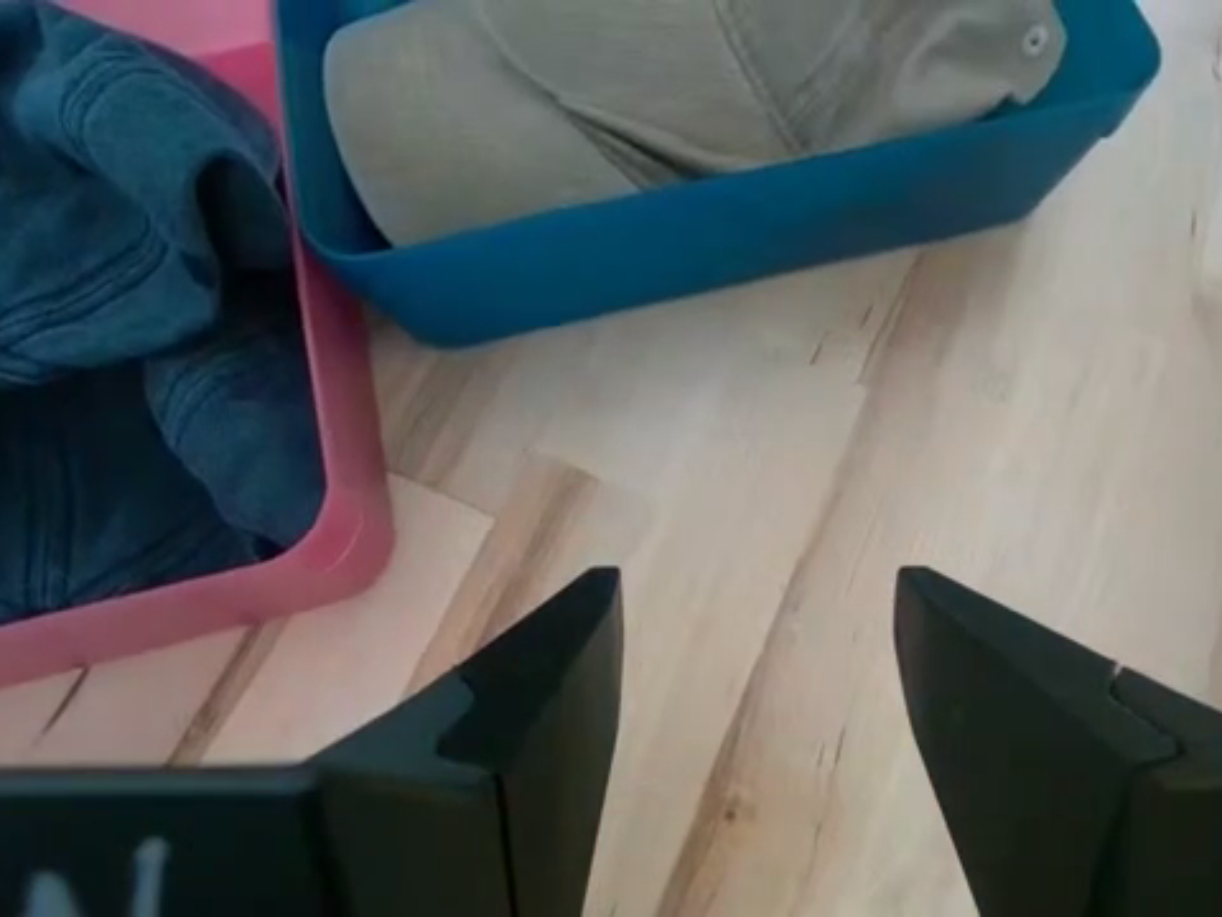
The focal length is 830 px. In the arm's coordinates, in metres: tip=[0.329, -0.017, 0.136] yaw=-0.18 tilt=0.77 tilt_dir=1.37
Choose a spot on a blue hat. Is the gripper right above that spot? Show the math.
Blue hat: at (44, 281)
Where the gripper would land: (717, 731)
Offset right in the picture ~ -0.189 m
Offset up in the picture ~ 0.112 m
Picture right, in the arm's axes = (cos(yaw), sin(yaw)) = (cos(-0.18), sin(-0.18)) = (0.984, -0.179)
Picture up, in the arm's axes = (-sin(yaw), cos(yaw)) = (0.179, 0.984)
Move = offset right * picture right + offset up * picture up = -0.189 * (0.984, -0.179) + 0.112 * (0.179, 0.984) = (-0.166, 0.144) m
Goal = tip + move = (0.329, -0.017) + (-0.166, 0.144) = (0.163, 0.127) m
Length of the move = sqrt((-0.166)**2 + 0.144**2) = 0.220 m
Lined up (within 0.02 m)? 0.220 >= 0.02, so no
